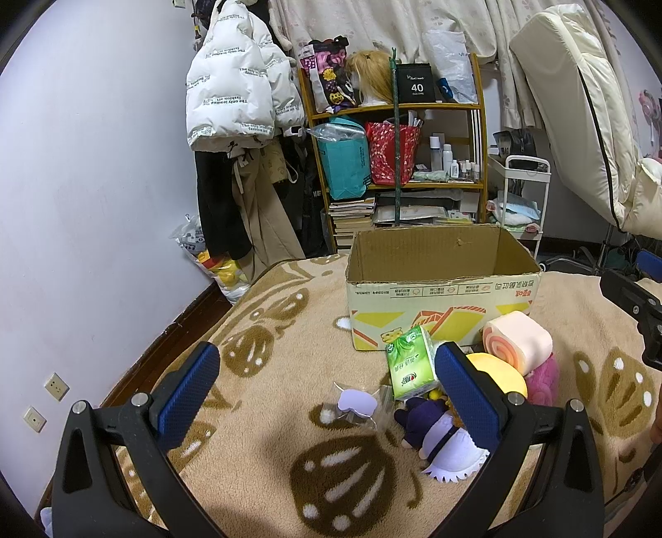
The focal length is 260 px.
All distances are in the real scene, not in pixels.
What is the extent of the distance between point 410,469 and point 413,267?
301mm

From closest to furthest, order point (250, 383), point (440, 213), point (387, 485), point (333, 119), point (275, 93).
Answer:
point (387, 485)
point (250, 383)
point (275, 93)
point (333, 119)
point (440, 213)

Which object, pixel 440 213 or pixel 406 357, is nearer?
pixel 406 357

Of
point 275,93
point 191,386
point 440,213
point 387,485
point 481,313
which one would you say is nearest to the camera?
point 191,386

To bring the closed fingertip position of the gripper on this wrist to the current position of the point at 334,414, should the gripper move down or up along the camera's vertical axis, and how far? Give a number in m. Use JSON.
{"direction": "down", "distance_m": 0.127}

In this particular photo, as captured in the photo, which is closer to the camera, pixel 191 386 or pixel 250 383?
pixel 191 386

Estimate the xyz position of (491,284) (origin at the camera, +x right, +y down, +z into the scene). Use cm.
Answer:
(18.1, 1.6, 23.9)

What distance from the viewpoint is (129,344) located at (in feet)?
2.67

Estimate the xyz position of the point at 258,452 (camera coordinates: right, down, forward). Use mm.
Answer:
(-76, 201, 222)

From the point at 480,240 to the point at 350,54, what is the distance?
3.117 ft

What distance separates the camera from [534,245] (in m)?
0.75

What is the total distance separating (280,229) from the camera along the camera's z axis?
3.568ft

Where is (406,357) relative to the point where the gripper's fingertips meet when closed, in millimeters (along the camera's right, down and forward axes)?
(89, 62, 133)

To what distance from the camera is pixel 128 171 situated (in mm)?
741

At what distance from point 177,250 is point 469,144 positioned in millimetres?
1433

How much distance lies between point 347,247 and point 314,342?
2.731 ft

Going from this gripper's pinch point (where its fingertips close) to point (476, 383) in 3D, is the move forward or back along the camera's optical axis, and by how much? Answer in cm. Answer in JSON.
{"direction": "back", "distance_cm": 6.0}

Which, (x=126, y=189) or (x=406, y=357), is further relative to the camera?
(x=126, y=189)

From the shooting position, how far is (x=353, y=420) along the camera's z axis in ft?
0.80

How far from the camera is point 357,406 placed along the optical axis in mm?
246

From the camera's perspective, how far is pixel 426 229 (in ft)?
1.21

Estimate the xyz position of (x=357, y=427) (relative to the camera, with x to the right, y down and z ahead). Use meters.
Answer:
(0.032, 0.169, 0.236)

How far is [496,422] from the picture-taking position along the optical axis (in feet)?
0.17

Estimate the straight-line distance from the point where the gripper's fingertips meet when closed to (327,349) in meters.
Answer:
0.22

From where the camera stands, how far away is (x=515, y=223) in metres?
0.74

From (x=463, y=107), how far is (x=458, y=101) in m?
0.04

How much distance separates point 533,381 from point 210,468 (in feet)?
1.23
